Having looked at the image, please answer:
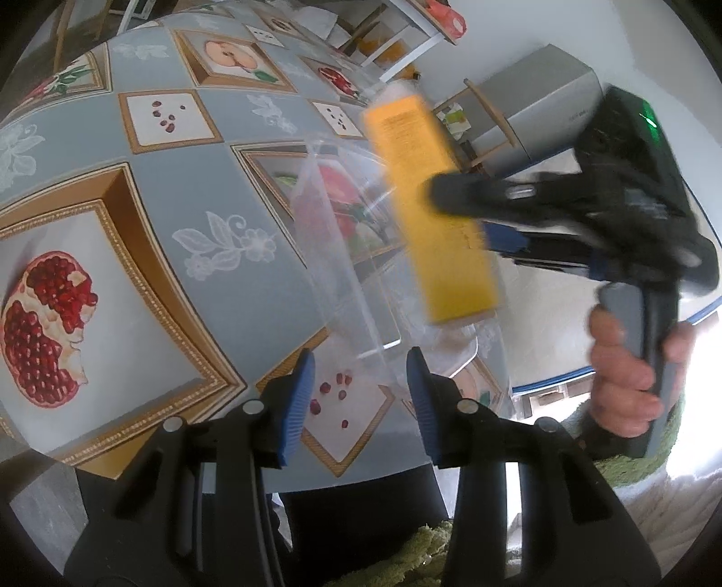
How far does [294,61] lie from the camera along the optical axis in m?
0.29

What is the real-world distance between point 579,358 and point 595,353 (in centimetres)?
159.9

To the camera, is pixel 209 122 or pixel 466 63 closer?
pixel 209 122

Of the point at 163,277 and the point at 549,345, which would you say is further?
the point at 549,345

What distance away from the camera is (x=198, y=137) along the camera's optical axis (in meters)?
0.14

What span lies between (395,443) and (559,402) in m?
2.97

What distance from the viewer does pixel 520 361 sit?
1.44 meters

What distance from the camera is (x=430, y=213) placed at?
12.2 cm

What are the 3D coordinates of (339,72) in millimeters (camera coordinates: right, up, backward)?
(-42, 386, -390)

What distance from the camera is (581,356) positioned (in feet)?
3.90

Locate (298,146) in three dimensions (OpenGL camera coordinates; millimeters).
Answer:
(-55, 123, -217)

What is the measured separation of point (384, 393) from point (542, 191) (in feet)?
0.49

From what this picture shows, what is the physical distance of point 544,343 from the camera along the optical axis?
1.37 meters

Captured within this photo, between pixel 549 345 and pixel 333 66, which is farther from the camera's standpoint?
pixel 549 345

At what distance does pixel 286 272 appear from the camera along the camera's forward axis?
15.9 cm

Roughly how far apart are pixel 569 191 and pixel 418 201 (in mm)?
69

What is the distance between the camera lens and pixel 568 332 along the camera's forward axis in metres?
1.28

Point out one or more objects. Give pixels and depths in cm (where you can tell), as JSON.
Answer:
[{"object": "clear plastic container", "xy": [361, 271]}, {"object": "carton", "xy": [439, 259], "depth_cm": 12.4}, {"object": "fruit-print bench", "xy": [180, 189], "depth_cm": 12.4}]
